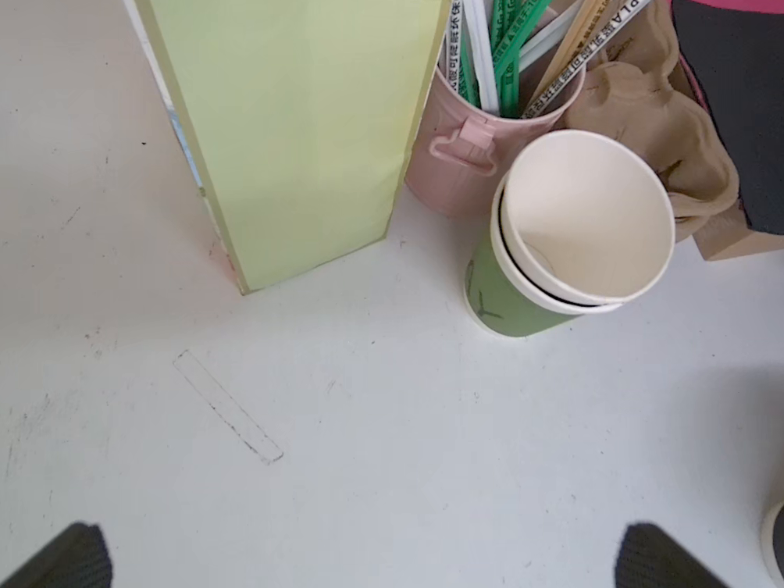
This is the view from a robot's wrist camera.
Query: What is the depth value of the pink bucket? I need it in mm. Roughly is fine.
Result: 325 millimeters
